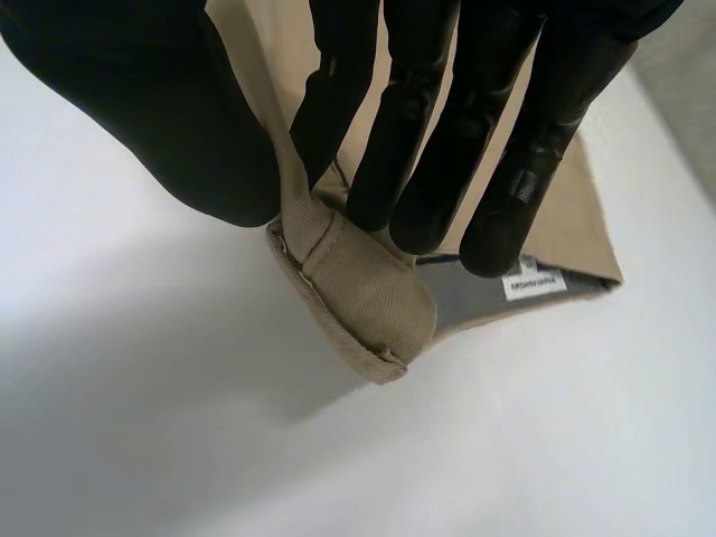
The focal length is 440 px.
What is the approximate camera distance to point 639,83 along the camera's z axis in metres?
0.64

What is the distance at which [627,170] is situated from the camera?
55.7cm

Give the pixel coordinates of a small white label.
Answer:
[536, 285]

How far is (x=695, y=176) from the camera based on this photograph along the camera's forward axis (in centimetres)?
60.5

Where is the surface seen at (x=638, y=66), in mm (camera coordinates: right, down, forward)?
(414, -289, 636)

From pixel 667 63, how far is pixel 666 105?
2.23 inches

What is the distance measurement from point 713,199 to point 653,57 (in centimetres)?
21.6

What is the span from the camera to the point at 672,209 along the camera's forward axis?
56.6 centimetres

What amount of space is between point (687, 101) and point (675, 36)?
0.09m

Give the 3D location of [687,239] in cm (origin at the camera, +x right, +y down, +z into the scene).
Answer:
(42.4, -3.2, 55.5)

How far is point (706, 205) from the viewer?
59.4cm

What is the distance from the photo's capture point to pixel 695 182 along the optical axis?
1.976ft

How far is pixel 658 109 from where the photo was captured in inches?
24.65

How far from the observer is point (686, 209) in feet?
1.89
